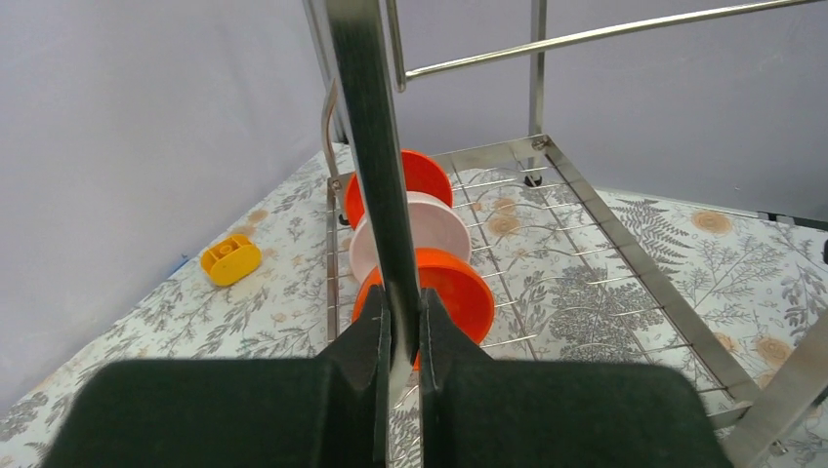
Could you tell me the width of the yellow-orange clip near (230, 258)? (in cm) Roughly is fine. Digits only. 6
What's the spatial distance between the yellow-orange clip near (230, 258) and the white bowl near (429, 228)? (in cm) Roughly is fine. Digits only. 26
What's the camera's distance to the white bowl near (429, 228)? (in cm) Roughly is fine. Digits only. 36
Estimate the camera's range to the yellow-orange clip near (230, 258). (in cm) Roughly is fine. Digits only. 49
